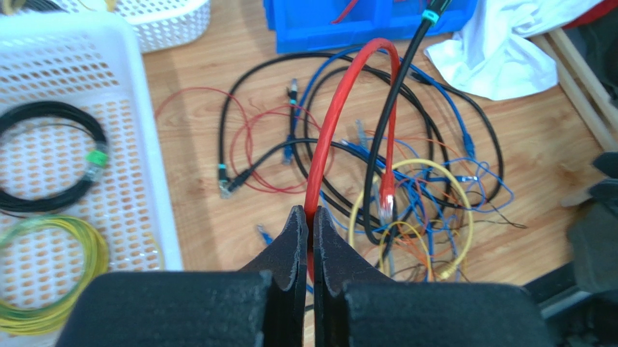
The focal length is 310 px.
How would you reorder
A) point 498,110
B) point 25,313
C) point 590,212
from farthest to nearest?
point 498,110 > point 590,212 > point 25,313

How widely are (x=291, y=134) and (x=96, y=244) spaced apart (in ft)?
0.86

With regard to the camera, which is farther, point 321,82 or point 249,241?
point 321,82

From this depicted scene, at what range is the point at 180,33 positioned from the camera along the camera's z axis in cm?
41.8

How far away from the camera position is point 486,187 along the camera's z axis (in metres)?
0.46

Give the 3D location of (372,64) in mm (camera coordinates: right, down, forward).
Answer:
(93, -176, 491)

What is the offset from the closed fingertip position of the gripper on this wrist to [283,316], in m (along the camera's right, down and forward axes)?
(-0.004, 0.003, -0.101)

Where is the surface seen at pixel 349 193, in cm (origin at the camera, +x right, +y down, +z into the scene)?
(4.9, 2.4, 42.7)

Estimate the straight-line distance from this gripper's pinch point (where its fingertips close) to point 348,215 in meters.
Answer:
0.27

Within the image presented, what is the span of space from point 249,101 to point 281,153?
0.09 meters

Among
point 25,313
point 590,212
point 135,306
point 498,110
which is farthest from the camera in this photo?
point 498,110

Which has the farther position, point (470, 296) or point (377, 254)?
point (377, 254)

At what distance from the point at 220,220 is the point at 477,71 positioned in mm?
429

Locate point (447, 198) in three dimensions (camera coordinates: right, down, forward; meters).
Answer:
(0.191, 0.032, 0.444)

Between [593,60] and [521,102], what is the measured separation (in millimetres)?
169

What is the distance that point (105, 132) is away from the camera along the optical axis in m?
0.40

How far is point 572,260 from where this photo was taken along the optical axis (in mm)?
450

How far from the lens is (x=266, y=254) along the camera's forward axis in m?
0.09

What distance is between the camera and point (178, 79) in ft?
1.43

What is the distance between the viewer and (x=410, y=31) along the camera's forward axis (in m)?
0.47

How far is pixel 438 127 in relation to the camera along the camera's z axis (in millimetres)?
477

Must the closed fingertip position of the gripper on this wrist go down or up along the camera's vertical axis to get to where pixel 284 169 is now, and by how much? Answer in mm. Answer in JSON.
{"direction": "up", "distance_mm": 29}

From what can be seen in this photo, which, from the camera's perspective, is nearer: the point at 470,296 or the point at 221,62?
the point at 470,296

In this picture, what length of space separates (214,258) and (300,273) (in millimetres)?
336

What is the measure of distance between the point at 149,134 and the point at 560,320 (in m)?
0.56

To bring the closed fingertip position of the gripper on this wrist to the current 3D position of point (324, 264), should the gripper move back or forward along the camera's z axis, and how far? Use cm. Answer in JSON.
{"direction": "back", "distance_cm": 6.8}

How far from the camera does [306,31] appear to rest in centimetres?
42.3
